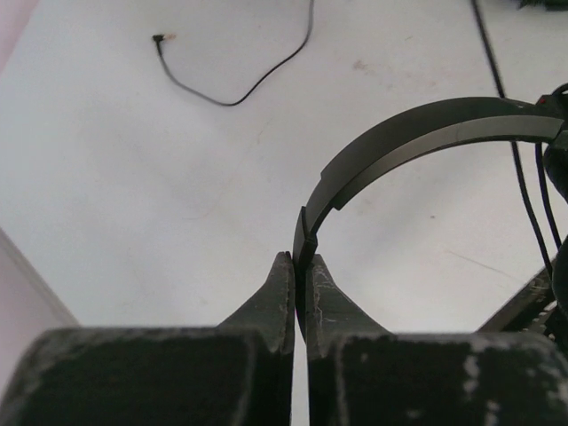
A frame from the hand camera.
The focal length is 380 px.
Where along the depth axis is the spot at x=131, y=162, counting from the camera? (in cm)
50.9
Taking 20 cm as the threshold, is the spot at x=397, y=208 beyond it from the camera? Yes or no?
yes
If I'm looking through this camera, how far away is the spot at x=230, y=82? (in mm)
452
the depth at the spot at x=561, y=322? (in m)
0.172
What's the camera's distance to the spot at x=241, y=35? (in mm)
444
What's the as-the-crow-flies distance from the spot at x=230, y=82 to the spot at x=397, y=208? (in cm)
24.1
